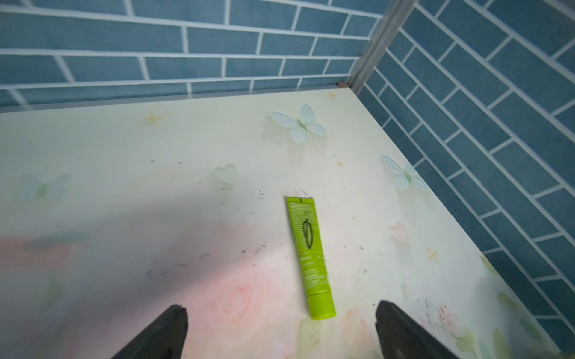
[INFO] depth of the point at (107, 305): 18.8 cm
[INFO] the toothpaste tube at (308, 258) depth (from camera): 24.9 cm
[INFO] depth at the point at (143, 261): 21.2 cm
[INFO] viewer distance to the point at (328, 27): 38.9 cm
